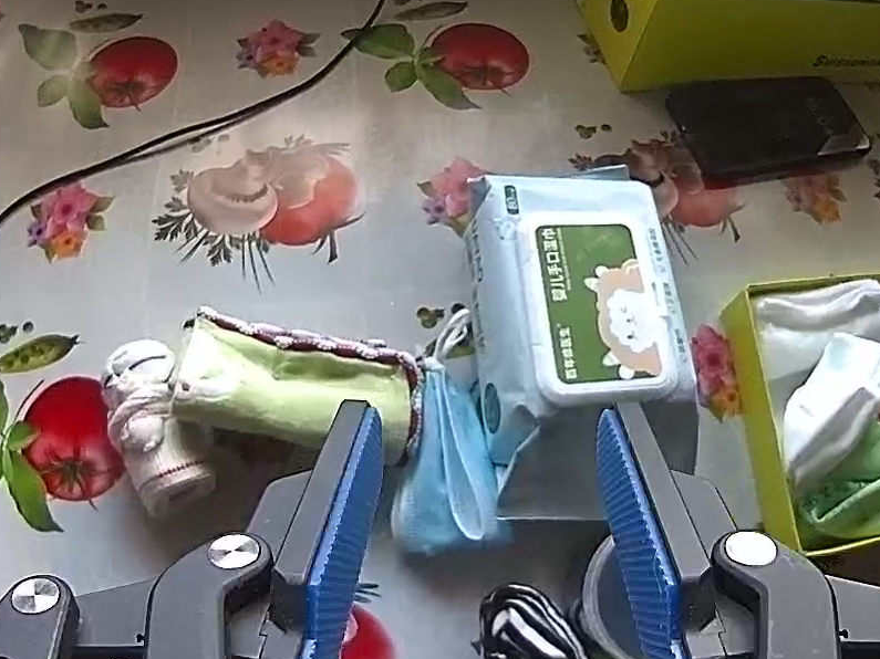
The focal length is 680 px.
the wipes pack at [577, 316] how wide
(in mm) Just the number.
97
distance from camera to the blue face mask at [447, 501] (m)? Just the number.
0.294
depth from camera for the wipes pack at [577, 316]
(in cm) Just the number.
29.9
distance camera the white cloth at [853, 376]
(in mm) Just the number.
308
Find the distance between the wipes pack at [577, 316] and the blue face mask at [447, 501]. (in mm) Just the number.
102
